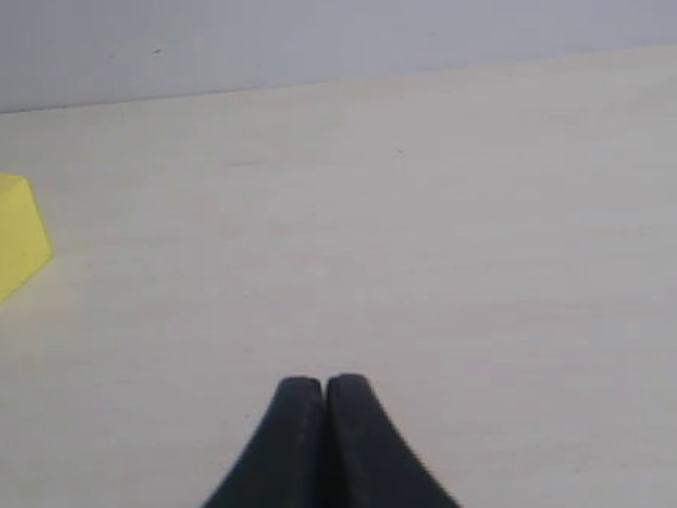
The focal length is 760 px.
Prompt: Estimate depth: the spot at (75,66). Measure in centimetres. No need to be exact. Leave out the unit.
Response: 66

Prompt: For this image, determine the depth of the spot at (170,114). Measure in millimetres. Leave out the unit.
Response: 653

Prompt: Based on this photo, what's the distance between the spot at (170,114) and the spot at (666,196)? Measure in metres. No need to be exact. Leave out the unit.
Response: 0.40

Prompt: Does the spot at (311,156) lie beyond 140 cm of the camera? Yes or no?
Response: no

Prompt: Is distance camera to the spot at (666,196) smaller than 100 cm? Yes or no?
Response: yes

